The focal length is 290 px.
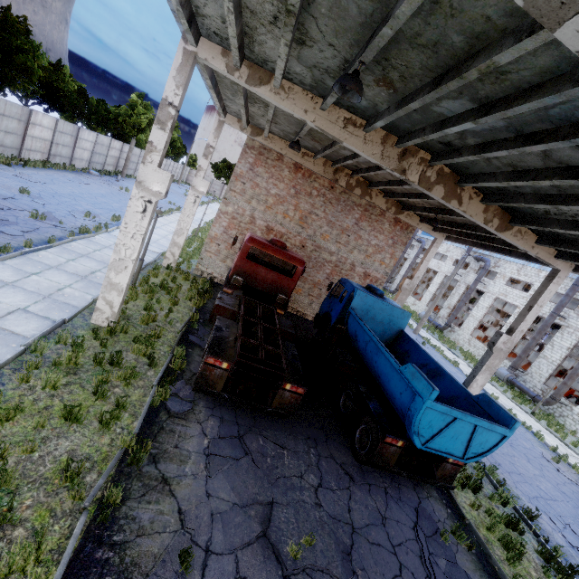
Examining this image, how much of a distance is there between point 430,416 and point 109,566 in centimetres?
658

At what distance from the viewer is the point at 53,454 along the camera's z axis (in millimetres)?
4973

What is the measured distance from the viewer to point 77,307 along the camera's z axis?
29.1 ft

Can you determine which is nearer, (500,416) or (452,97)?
(452,97)

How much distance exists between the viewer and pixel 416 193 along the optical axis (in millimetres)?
12242

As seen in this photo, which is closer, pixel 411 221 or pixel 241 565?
pixel 241 565

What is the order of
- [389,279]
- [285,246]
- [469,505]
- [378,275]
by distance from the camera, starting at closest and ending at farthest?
[469,505], [285,246], [378,275], [389,279]

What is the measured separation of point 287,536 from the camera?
17.7ft

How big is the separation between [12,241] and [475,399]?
1647cm

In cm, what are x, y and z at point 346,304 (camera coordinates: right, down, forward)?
(251, 65, 1262)

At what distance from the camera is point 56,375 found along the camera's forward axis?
251 inches

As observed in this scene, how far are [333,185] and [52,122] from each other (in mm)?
22688

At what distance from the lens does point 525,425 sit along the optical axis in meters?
17.9

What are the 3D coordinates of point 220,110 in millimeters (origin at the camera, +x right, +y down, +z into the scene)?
(-2889, -7459, 12086)

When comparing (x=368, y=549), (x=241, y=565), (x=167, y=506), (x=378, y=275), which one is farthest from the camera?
(x=378, y=275)

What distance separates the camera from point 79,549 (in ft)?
13.3

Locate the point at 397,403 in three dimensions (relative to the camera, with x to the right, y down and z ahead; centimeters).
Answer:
(297, 315, 796)

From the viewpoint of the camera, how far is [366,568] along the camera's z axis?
562cm

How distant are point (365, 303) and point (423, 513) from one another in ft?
22.9

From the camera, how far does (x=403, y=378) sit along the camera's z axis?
25.5ft

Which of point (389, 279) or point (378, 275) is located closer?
point (378, 275)

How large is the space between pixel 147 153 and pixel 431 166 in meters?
7.68

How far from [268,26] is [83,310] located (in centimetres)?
877
